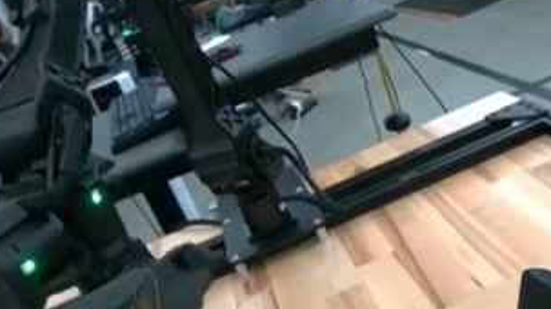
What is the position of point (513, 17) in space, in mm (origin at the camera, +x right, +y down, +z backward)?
(1620, -928, -4003)

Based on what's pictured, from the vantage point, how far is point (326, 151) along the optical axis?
9.821 ft

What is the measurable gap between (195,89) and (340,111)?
9.333 feet

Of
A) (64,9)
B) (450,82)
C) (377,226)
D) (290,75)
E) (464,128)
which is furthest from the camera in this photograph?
(450,82)

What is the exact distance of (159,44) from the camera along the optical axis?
0.613 m

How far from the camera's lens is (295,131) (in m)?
3.414

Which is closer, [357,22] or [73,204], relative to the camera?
[73,204]

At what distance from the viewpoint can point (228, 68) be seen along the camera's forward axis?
43.18 inches

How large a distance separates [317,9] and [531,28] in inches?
113.34

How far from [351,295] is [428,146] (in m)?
0.287

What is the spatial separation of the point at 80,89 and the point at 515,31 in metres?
3.747

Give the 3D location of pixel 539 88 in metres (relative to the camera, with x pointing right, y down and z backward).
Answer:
(1.289, -0.322, -2.855)

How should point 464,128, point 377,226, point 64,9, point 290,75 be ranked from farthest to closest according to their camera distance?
1. point 290,75
2. point 464,128
3. point 377,226
4. point 64,9

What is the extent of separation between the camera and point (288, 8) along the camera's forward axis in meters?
1.409

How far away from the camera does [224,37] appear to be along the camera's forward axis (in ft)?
4.639

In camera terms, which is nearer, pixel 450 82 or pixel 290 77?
pixel 290 77

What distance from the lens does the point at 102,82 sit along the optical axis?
1.990m

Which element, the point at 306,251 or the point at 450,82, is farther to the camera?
the point at 450,82

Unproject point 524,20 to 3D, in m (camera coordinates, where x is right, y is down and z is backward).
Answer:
(1.645, -0.878, -3.881)

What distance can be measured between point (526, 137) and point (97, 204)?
0.535 m

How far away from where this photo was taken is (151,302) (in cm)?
10.3

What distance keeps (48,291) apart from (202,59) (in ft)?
1.019

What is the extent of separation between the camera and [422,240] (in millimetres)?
622
